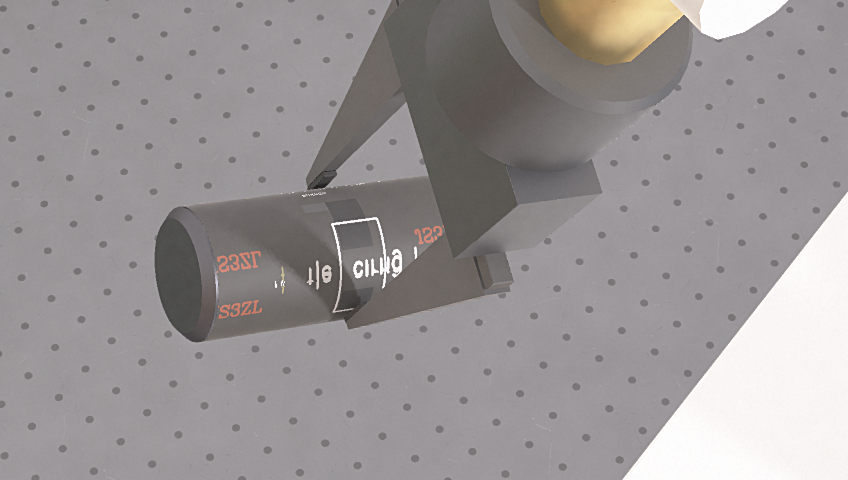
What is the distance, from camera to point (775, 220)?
2.195m

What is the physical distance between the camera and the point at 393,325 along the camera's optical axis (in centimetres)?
213.5

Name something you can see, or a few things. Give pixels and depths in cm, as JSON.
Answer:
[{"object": "can", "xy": [289, 255], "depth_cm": 94.6}]

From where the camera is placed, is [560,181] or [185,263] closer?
[560,181]

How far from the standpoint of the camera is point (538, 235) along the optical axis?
0.864 m

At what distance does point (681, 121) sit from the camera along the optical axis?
2248 millimetres

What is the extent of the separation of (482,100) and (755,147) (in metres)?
1.463

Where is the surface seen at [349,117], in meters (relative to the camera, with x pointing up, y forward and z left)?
(0.047, 0.947, 0.029)

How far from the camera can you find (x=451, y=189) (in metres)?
0.858

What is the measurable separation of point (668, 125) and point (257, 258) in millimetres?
1341

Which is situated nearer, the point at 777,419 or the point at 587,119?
the point at 587,119

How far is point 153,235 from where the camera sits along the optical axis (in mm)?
2177

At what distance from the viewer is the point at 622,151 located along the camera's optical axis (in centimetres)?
223.0

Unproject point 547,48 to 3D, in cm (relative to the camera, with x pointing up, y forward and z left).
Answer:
(6.1, 78.0, -3.9)

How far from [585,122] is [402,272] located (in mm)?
156

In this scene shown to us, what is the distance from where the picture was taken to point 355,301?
0.968 metres

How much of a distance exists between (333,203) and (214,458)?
112.8cm
